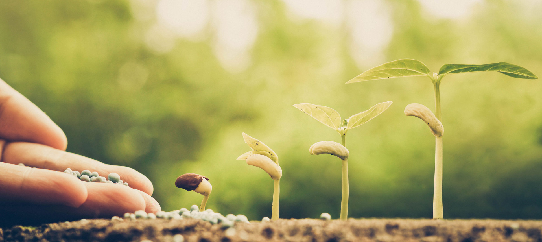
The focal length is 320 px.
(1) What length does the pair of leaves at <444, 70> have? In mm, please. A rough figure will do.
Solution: 87 mm.
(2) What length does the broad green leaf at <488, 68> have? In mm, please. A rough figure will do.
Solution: 43 mm.
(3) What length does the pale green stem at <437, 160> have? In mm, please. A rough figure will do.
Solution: 65 mm.
